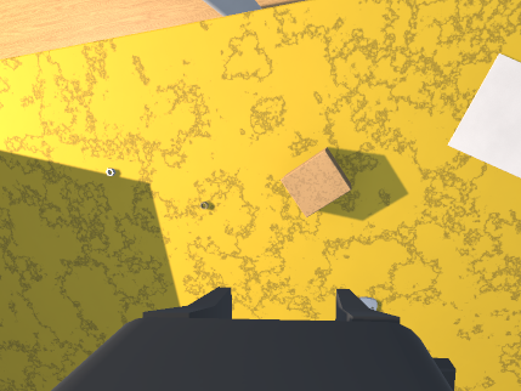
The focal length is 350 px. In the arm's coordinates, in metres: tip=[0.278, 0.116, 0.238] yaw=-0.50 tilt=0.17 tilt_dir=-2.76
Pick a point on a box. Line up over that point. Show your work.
Box: at (316, 182)
Spot straight below the gripper: (323, 186)
Offset right in the picture ≈ -0.009 m
Offset up in the picture ≈ 0.003 m
Picture right, in the arm's axes = (cos(yaw), sin(yaw)) = (cos(-0.50), sin(-0.50)) = (0.878, -0.479)
Picture up, in the arm's axes = (-sin(yaw), cos(yaw)) = (0.479, 0.878)
Move = offset right × picture right + offset up × picture up = -0.009 × (0.878, -0.479) + 0.003 × (0.479, 0.878) = (-0.006, 0.007) m
Target = tip + move = (0.278, 0.116) + (-0.006, 0.007) = (0.272, 0.123) m
Length of the move = √((-0.006)² + 0.007²) = 0.009 m
Lined up before moving (within 0.02 m)? 0.009 < 0.02, so yes
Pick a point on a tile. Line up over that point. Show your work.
Tile: at (517, 118)
Spot straight below the gripper: (323, 186)
Offset right in the picture ≈ 0.208 m
Offset up in the picture ≈ 0.075 m
Picture right, in the arm's axes = (cos(yaw), sin(yaw)) = (cos(-0.50), sin(-0.50)) = (0.878, -0.479)
Picture up, in the arm's axes = (-sin(yaw), cos(yaw)) = (0.479, 0.878)
Move = offset right × picture right + offset up × picture up = 0.208 × (0.878, -0.479) + 0.075 × (0.479, 0.878) = (0.219, -0.034) m
Target = tip + move = (0.278, 0.116) + (0.219, -0.034) = (0.497, 0.082) m
Length of the move = √(0.219² + (-0.034)²) = 0.222 m
Lined up before moving (within 0.02 m)? 0.222 ≥ 0.02, so no
